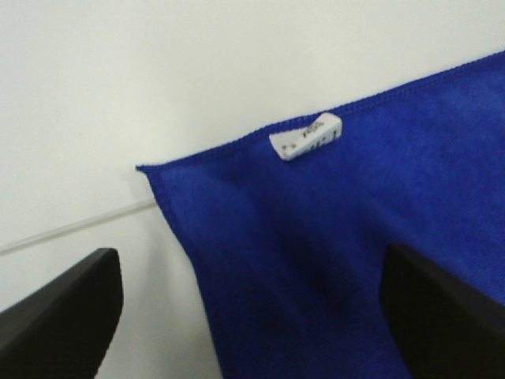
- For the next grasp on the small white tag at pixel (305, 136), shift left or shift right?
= right
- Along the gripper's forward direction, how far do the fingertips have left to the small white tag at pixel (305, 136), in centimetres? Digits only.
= 7
